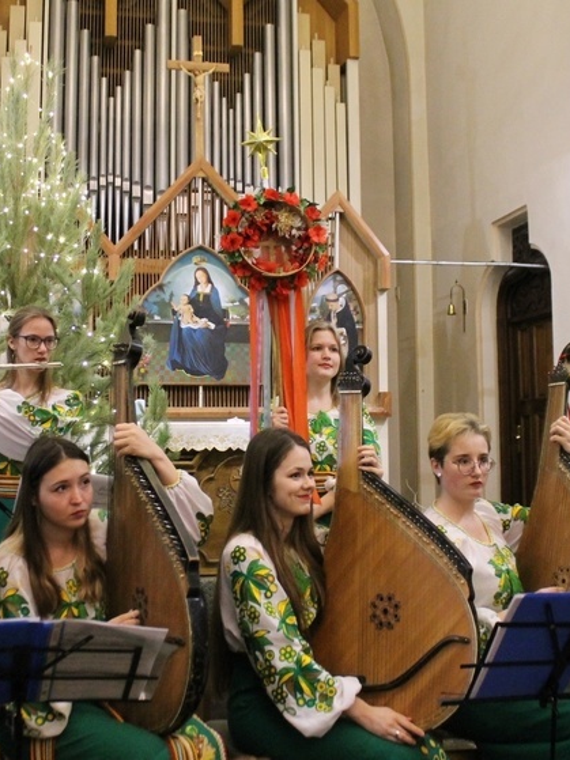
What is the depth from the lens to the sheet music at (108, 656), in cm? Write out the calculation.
Opposite edges: (48, 645), (178, 645)
Actual size parallel to the image plane ≈ 30.1 cm
Size in pixels = 178 - 48 = 130 px
Focal length ≈ 1120 px
Distance from the camera = focal length · actual size / size in pixels = 1120 · 30.1 / 130 = 259.3 cm
